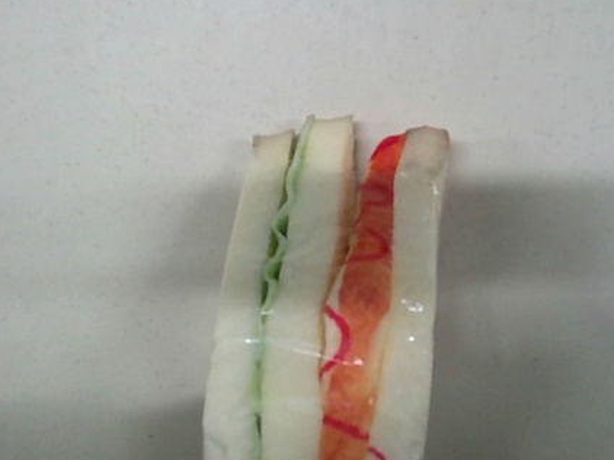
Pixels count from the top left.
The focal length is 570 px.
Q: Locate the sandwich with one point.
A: (326, 351)
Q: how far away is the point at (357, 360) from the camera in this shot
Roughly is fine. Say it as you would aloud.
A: eleven centimetres
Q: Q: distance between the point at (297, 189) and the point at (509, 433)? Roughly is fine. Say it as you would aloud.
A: eleven centimetres
